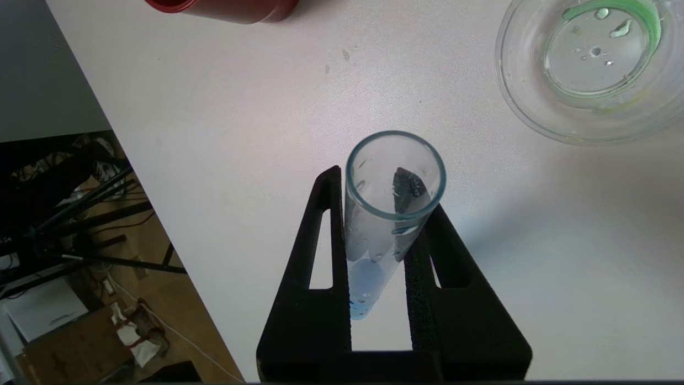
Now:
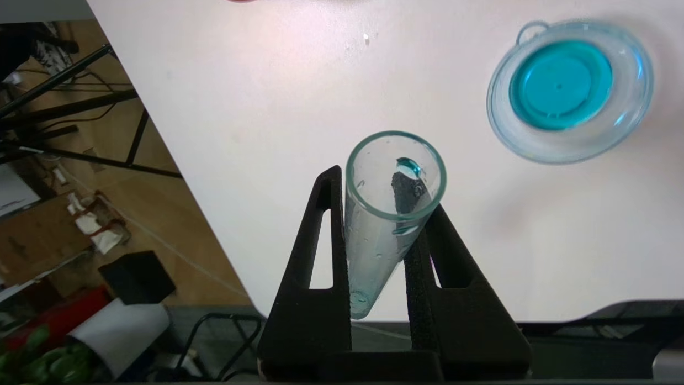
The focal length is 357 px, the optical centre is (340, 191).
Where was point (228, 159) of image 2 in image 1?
[218, 226]
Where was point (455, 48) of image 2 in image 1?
[447, 38]
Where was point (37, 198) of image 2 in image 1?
[85, 311]
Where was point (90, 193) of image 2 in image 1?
[133, 301]
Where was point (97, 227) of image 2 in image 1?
[137, 337]
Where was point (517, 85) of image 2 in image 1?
[537, 62]
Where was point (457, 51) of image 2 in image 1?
[451, 41]
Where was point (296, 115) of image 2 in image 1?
[282, 160]
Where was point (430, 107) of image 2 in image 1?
[432, 116]
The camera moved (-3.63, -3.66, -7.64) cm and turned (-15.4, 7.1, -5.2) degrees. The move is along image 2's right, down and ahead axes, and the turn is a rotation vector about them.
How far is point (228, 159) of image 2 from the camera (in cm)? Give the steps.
Match in image 1: (218, 226)
Lens distortion: small
With the camera's turn undone = (218, 226) rotated by (15.4, -7.1, 5.2) degrees = (165, 114)
Shift in x = 165 - 228 = -63 px
Pixels from centre = 165 - 340 = -175 px
Depth = (focal length * move right - pixels from centre * move ahead) / shift = (357 * (-3.63) - (-175) * (-7.64)) / (-63) = (-1295.91 - 1337) / (-63) = -2632.91 / (-63) = 41.8 cm
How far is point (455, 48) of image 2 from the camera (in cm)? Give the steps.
Match in image 1: (447, 38)
Lens distortion: small
With the camera's turn undone = (447, 38) rotated by (15.4, -7.1, 5.2) degrees = (433, -75)
Shift in y = -75 - 48 = -123 px
Pixels from centre = -75 - 191 = -266 px
Depth = (focal length * move down - pixels from centre * move ahead) / shift = (357 * (-3.66) - (-266) * (-7.64)) / (-123) = (-1306.62 - 2032.24) / (-123) = -3338.86 / (-123) = 27.1 cm
